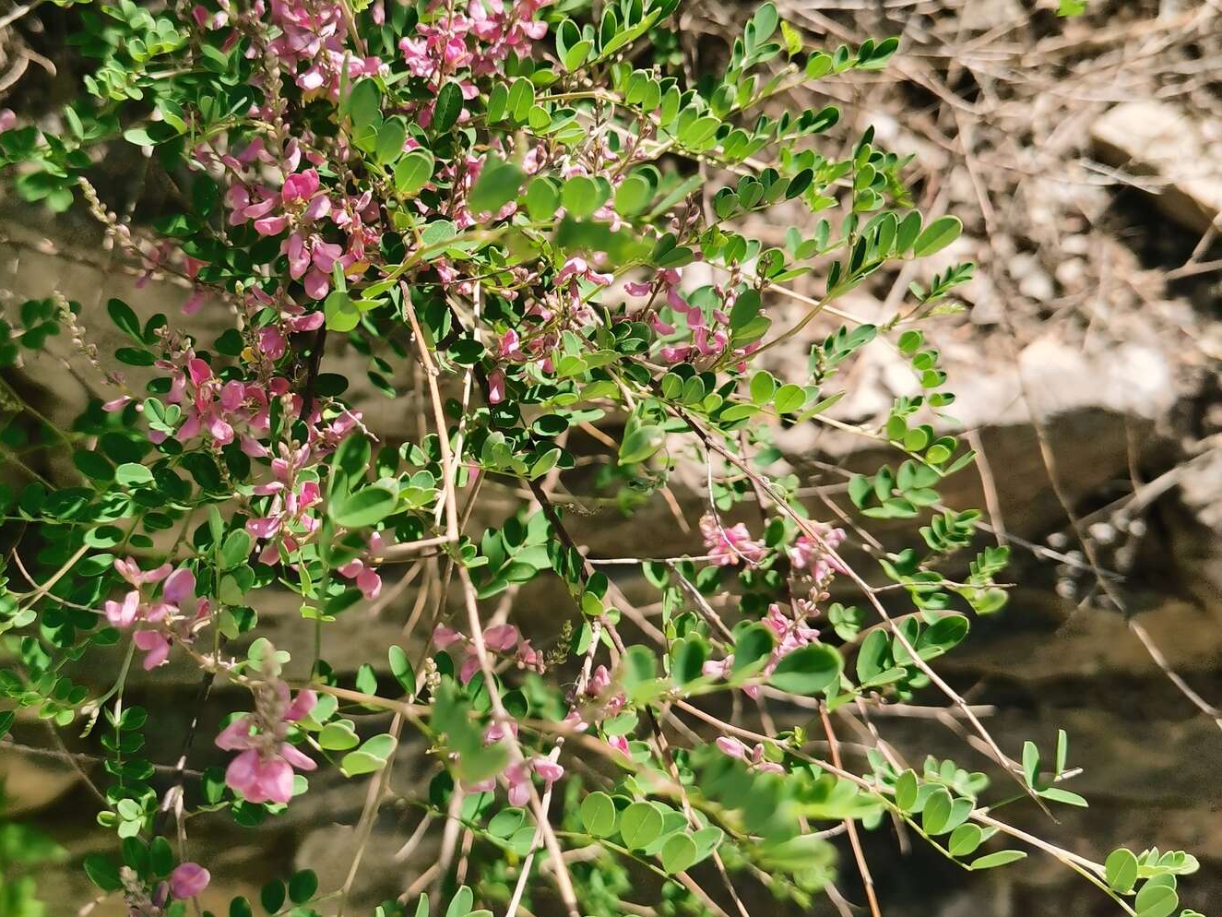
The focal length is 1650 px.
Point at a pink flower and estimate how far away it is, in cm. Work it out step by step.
Position in the image: (266, 744)
Endpoints: (250, 803), (284, 683)
Apparent span = √((284 - 250)² + (803 - 683)²) = 125 px
Actual span ≈ 3.3 cm
Depth = focal length · actual span / apparent span = 1650 · 3.3 / 125 = 43.6 cm
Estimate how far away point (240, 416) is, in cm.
51.7
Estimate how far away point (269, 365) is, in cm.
51.1
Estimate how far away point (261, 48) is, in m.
0.512
